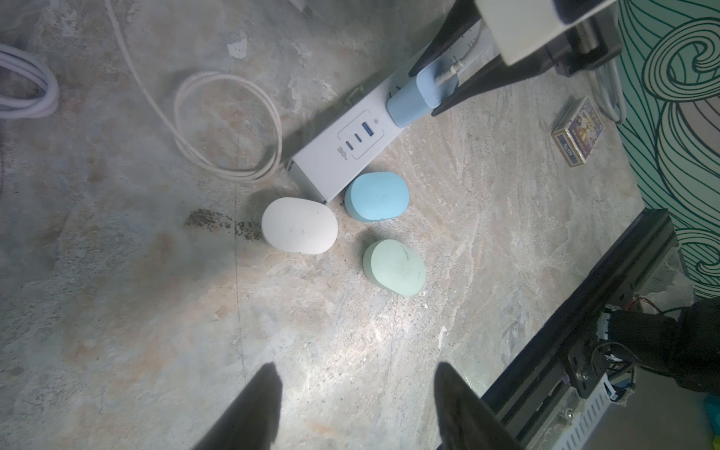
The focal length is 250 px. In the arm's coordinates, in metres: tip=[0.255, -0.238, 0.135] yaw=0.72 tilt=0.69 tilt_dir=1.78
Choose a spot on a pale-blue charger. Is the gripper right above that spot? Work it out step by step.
Pale-blue charger: pixel (413, 98)
Where the gripper would land: (298, 310)
Gap right in the image ≈ 0.075 m
Gap up in the image ≈ 0.158 m
Image right, in the arm's axes = (cos(yaw), sin(yaw)) = (cos(0.72), sin(0.72)) = (0.752, 0.659)
Image up, in the arm's axes = (-sin(yaw), cos(yaw)) = (-0.659, 0.752)
Move = gap right × image right + gap up × image up = 0.075 × (0.752, 0.659) + 0.158 × (-0.659, 0.752) = (-0.048, 0.168) m
New position = tip + move = (0.255, -0.238) + (-0.048, 0.168) = (0.207, -0.070) m
Length of the move = √((-0.048)² + 0.168²) = 0.175 m
Lined up (within 0.02 m)? 0.175 ≥ 0.02, so no
